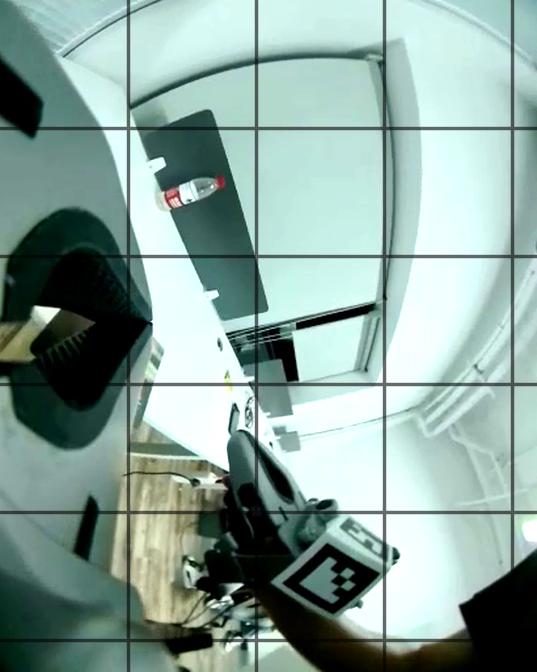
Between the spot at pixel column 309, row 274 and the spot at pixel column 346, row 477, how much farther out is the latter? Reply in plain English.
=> The depth offset of the spot at pixel column 346, row 477 relative to the spot at pixel column 309, row 274 is 48.0 inches.
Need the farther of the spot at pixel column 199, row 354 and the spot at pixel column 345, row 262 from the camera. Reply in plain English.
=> Of the spot at pixel column 199, row 354 and the spot at pixel column 345, row 262, the more remote from the camera is the spot at pixel column 345, row 262.
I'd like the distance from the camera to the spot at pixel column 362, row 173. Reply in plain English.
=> The camera is separated from the spot at pixel column 362, row 173 by 26.6 inches.
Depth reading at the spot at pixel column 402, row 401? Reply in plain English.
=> The spot at pixel column 402, row 401 sits 88.1 inches from the camera.
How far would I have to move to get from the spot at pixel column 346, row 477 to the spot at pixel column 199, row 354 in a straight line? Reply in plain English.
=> The estimated distance from the spot at pixel column 199, row 354 to the spot at pixel column 346, row 477 is 106.6 inches.
